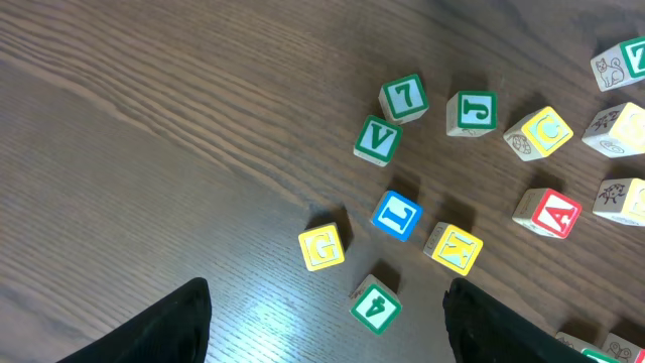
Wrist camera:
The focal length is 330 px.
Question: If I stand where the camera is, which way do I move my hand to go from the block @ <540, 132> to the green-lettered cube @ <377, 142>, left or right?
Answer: left

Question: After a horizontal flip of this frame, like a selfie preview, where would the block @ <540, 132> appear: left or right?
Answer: left

